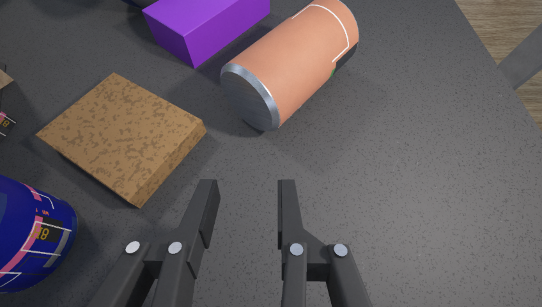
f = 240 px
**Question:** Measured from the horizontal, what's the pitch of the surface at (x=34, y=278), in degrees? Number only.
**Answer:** 90

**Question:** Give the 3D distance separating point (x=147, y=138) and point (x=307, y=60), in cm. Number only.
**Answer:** 14.2

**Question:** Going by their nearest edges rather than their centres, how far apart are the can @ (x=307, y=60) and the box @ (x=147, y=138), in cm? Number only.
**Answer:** 3.0

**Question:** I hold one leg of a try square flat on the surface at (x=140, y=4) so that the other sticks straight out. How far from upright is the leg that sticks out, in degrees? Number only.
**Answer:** 53

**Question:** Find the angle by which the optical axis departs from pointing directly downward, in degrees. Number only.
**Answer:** 28

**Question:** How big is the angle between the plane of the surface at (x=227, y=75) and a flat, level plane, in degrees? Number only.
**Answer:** 90

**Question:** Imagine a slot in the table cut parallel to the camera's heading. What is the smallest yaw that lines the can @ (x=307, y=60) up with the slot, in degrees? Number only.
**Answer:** 41

